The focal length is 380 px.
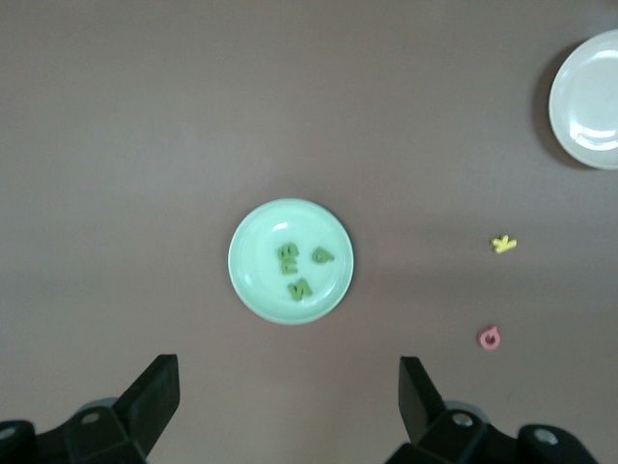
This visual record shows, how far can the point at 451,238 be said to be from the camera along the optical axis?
608 millimetres

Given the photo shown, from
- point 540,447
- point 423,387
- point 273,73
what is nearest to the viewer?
point 540,447

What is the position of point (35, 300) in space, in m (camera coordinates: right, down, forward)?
(-0.480, 0.111, 0.643)

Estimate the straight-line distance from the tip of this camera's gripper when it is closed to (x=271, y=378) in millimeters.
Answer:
519

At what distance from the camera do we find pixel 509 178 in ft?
1.949

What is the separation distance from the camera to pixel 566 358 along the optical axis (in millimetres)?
625

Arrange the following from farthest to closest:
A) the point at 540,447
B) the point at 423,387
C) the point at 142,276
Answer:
the point at 142,276
the point at 423,387
the point at 540,447

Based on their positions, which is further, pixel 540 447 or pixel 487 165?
pixel 487 165

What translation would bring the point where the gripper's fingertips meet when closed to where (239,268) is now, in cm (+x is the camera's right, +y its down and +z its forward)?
(-10.7, -1.0, 44.7)

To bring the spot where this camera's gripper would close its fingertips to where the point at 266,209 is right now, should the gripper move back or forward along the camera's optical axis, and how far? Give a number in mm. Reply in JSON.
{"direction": "forward", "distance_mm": 429}

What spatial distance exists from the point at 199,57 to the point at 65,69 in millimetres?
220

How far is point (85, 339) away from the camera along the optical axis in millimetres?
649

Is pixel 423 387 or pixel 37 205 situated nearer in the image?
pixel 423 387

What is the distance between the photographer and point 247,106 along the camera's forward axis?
59.4 cm

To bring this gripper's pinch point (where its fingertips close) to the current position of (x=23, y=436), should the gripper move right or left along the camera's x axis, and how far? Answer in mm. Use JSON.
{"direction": "left", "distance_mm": 64}

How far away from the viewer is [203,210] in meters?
0.616

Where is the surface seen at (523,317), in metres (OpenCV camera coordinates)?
(0.353, 0.135, 0.619)

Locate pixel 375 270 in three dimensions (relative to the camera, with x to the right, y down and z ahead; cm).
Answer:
(10.4, 5.6, 61.8)

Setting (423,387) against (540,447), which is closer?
(540,447)

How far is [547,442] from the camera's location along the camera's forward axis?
9.3 centimetres

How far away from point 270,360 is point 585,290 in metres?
0.537

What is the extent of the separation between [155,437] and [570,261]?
67.5 centimetres

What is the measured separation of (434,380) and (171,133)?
60.1 centimetres

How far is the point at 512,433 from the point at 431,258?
0.343m

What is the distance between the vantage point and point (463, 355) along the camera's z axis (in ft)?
2.068

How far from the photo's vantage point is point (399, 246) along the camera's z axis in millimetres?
612

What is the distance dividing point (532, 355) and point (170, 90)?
740 mm
